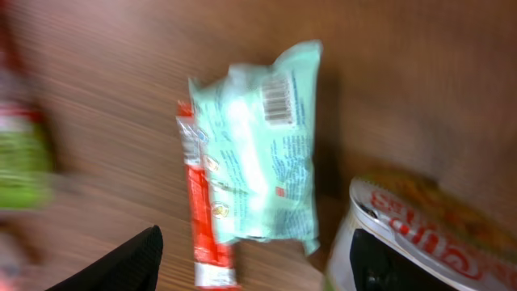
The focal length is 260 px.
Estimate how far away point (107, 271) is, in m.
0.06
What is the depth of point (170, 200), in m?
0.21
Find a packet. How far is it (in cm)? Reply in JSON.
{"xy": [212, 253], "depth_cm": 20.2}
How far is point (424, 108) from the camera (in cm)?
17.5
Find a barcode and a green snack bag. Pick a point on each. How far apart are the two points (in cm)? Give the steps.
Barcode: at (275, 86), depth ≈ 13.2 cm
Green snack bag: at (254, 108), depth ≈ 13.5 cm
Gap across the image ≈ 1.6 cm
Depth gap = 13.5 - 13.2 = 0.3 cm
Distance = √(gap across the image² + depth gap²) = √(1.6² + 0.3²) = 1.6 cm
